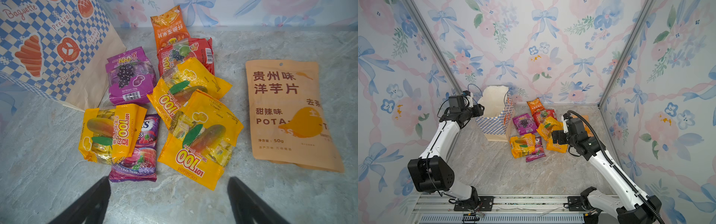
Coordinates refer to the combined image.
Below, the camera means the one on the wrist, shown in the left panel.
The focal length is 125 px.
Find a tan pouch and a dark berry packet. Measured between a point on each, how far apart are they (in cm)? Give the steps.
Tan pouch: pixel (286, 112), depth ≈ 28.2 cm
Dark berry packet: pixel (139, 151), depth ≈ 32.0 cm
Offset in the image plane ≈ 35.5 cm
Depth offset = 32.0 − 28.2 = 3.8 cm
Distance = √(offset in the image plane² + depth offset²) = √(35.5² + 3.8²) = 35.7 cm
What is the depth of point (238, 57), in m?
0.400
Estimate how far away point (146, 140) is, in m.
0.328
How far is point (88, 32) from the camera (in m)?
0.347
